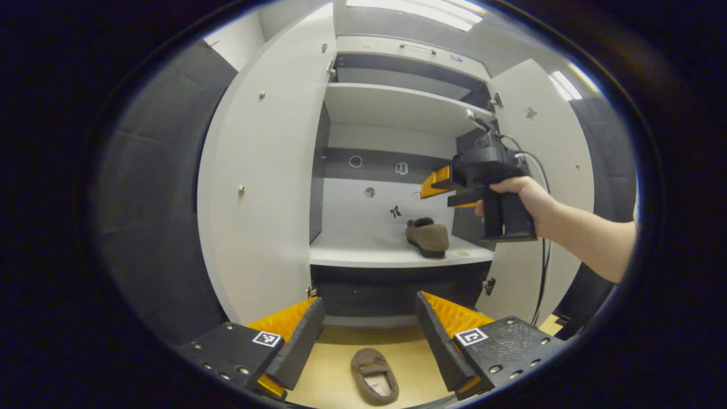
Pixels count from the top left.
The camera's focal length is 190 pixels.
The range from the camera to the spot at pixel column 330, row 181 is 64.1 centimetres.
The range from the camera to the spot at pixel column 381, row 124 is 61.1 centimetres.
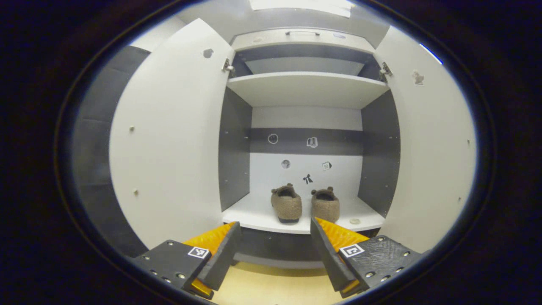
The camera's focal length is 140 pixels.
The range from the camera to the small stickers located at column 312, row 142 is 55.5 centimetres.
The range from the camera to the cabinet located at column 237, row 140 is 48.9 centimetres.
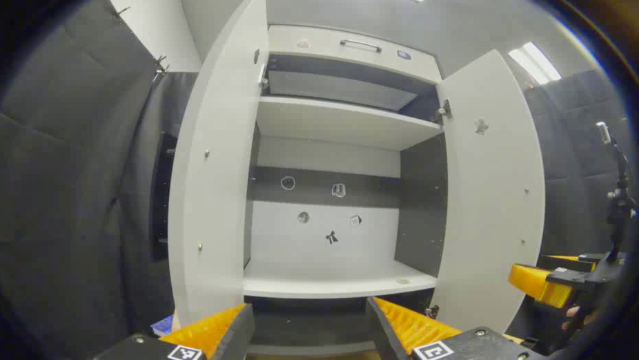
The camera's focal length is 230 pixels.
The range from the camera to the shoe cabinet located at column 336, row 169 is 74.2 centimetres.
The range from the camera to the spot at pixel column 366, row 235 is 72.7 centimetres.
